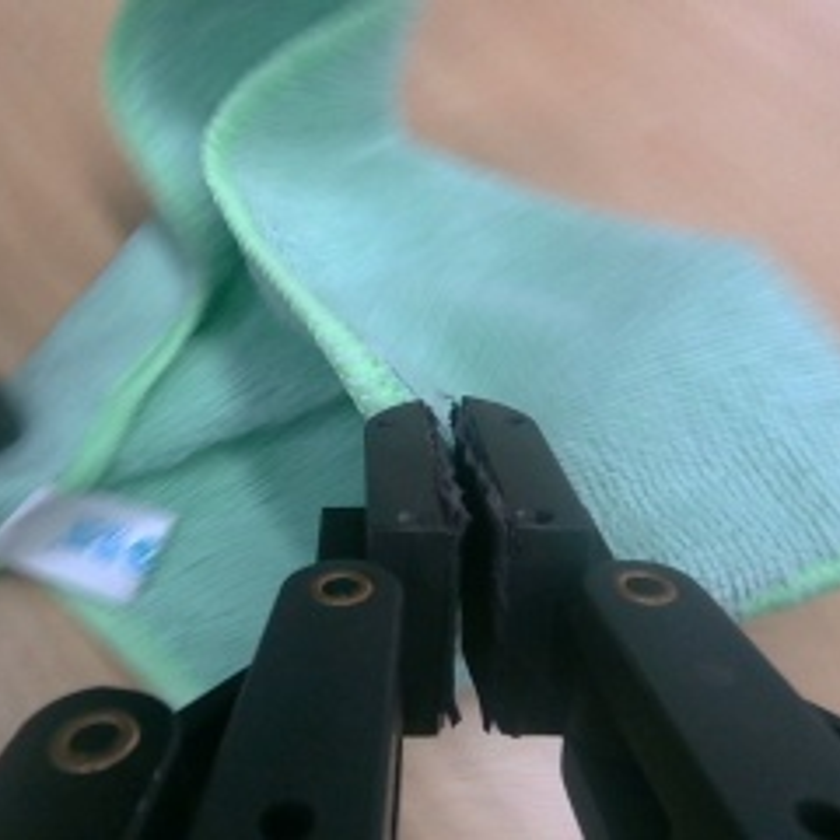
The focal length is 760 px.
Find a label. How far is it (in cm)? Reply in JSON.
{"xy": [82, 533], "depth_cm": 16.7}
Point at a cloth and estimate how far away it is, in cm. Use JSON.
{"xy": [614, 330], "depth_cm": 17.7}
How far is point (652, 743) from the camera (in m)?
0.056
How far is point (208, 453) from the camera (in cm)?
18.1
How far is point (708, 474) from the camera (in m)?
0.156
